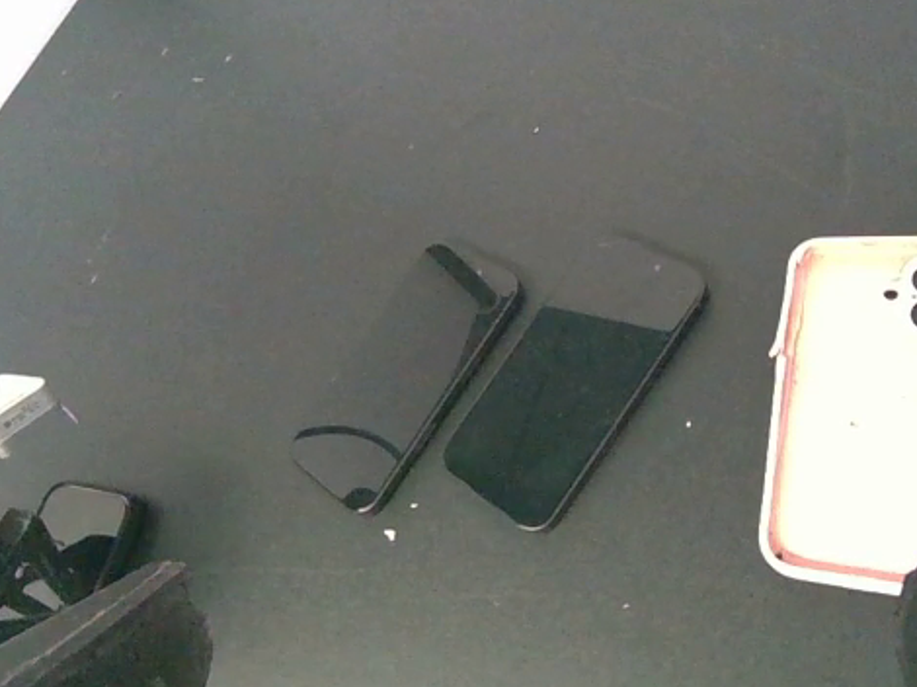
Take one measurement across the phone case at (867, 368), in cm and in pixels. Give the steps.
Real size ~ 15.1 cm
Endpoints: (867, 239), (867, 590)
Size in pixels = 590 - 239 = 351 px
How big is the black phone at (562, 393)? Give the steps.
Real size ~ 14.6 cm
Endpoints: (490, 501), (658, 252)
Size in pixels = sqrt((658 - 490)**2 + (501 - 252)**2) = 300 px
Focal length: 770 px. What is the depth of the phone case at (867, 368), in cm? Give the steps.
Depth = focal length * real size / size in pixels = 770 * 15.1 / 351 = 33.1 cm
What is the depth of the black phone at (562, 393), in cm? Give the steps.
Depth = focal length * real size / size in pixels = 770 * 14.6 / 300 = 37.5 cm
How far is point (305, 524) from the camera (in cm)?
39.3
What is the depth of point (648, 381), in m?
0.35
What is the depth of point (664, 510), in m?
0.33
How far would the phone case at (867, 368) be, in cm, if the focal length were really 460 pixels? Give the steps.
Depth = focal length * real size / size in pixels = 460 * 15.1 / 351 = 19.8 cm
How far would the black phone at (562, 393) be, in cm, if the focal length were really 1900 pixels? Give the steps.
Depth = focal length * real size / size in pixels = 1900 * 14.6 / 300 = 92.5 cm
